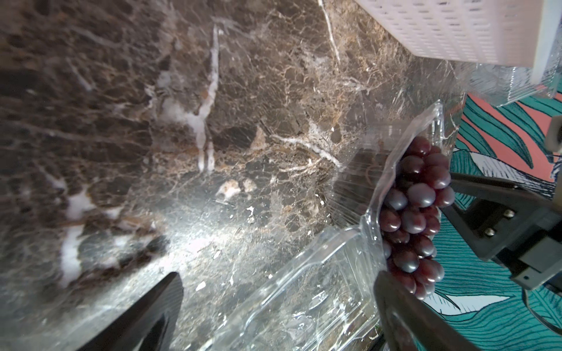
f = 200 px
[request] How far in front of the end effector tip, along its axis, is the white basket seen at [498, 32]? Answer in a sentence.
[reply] I'd say 0.088 m.
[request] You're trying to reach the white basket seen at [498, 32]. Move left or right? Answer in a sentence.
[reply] The answer is right.
